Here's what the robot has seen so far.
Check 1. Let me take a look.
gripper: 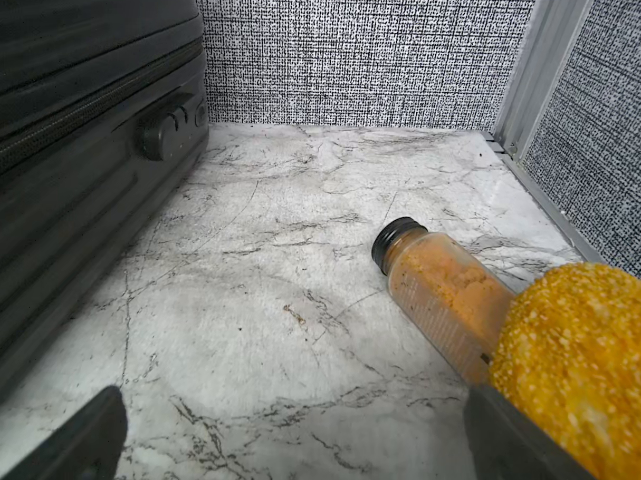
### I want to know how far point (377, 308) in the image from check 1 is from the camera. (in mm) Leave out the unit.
252

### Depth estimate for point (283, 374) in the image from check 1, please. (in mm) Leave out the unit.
214

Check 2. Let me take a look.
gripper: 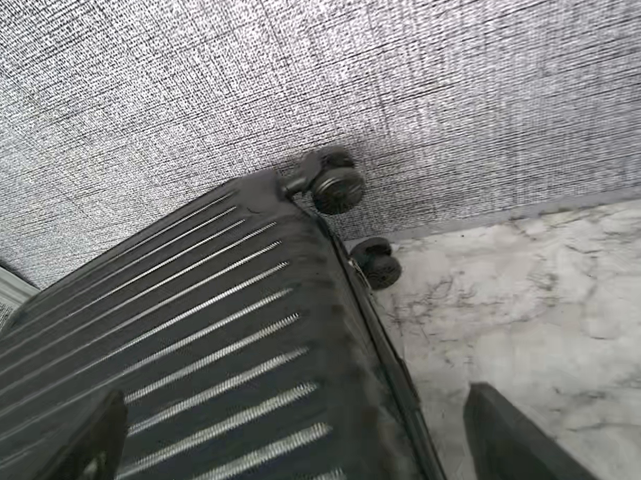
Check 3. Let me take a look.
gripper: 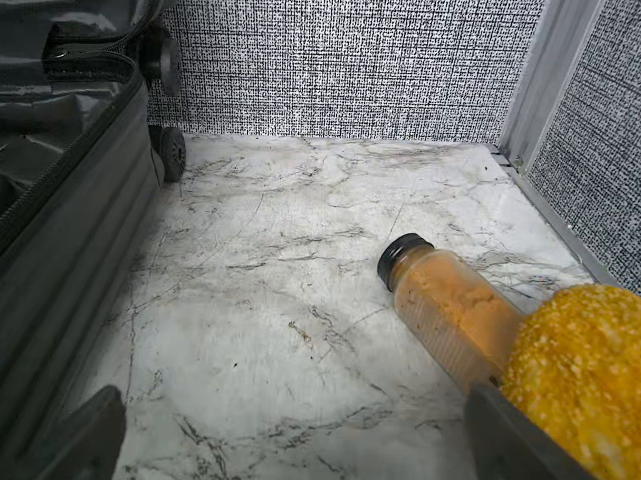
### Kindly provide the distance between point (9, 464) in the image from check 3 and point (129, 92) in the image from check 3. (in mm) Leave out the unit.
190

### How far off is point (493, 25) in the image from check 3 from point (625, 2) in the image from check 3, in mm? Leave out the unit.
114

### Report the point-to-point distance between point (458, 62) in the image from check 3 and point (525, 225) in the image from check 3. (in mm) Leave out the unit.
205

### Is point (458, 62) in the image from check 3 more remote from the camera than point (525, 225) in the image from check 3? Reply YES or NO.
YES

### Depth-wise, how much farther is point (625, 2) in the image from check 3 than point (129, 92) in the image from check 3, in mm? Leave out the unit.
121

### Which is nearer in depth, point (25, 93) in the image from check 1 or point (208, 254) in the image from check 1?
point (25, 93) in the image from check 1

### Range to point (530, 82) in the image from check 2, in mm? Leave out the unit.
338

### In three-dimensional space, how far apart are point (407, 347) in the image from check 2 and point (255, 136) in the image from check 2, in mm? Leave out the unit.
285

